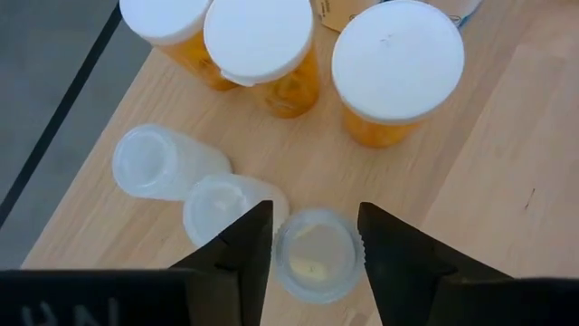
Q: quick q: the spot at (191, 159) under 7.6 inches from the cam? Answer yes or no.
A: yes
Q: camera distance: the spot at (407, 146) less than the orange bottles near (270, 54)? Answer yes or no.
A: no
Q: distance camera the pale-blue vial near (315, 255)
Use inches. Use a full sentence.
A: The camera sees the pale-blue vial near (315, 255) at a depth of 3.8 inches.
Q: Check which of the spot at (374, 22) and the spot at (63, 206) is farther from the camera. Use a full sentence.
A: Of the spot at (374, 22) and the spot at (63, 206), the camera is farther from the spot at (63, 206).
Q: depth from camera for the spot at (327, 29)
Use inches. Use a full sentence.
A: Relative to the camera, the spot at (327, 29) sits at a depth of 7.1 inches.
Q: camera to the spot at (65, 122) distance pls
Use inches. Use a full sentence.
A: The distance between the camera and the spot at (65, 122) comes out to 51.2 inches.
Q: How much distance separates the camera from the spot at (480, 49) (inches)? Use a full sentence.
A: The spot at (480, 49) has a depth from the camera of 11.9 inches.
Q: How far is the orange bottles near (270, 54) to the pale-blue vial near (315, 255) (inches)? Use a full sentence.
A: Going straight from the orange bottles near (270, 54) to the pale-blue vial near (315, 255) covers 3.0 inches.
